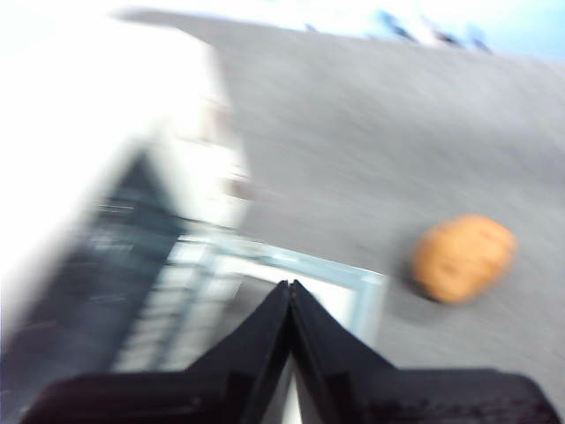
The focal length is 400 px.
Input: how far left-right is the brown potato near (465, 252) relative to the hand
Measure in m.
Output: Approximately 0.153 m right.
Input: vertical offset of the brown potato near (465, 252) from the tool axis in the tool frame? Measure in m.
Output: It's 0.085 m down in the gripper's frame.
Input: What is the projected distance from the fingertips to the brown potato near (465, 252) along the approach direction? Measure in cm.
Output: 21.3 cm ahead.
